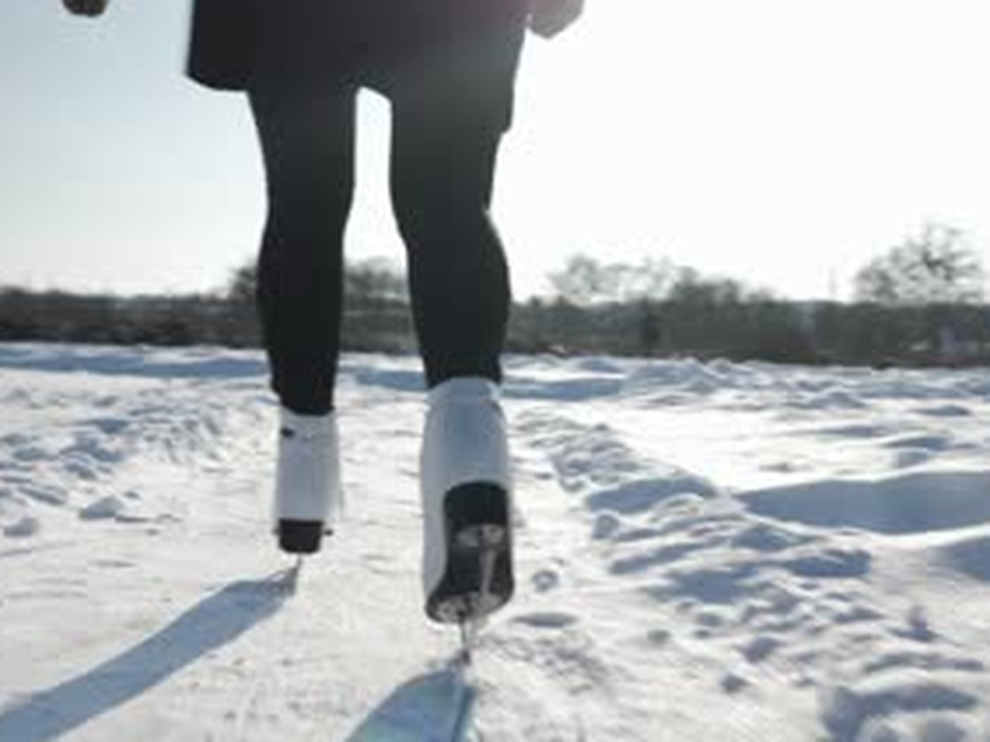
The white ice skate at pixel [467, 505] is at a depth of 119 centimetres.
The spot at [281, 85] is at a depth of 143 centimetres.
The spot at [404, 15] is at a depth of 137 centimetres.
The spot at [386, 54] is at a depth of 138 centimetres.
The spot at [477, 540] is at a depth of 118 centimetres.
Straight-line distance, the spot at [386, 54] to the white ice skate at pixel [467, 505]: 59 centimetres.
